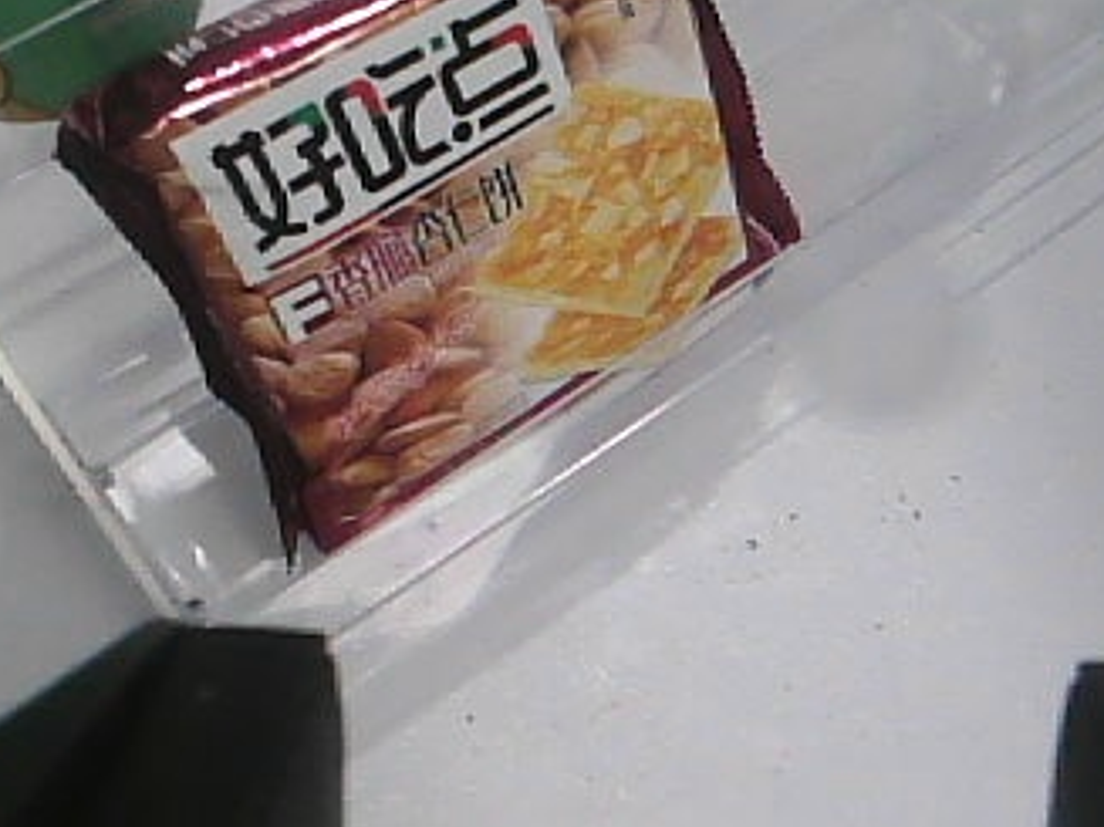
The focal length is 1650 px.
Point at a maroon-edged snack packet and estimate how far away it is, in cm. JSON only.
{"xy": [437, 187], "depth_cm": 34.2}
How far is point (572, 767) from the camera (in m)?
0.368
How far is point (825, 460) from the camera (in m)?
0.411
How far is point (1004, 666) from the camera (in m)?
0.381
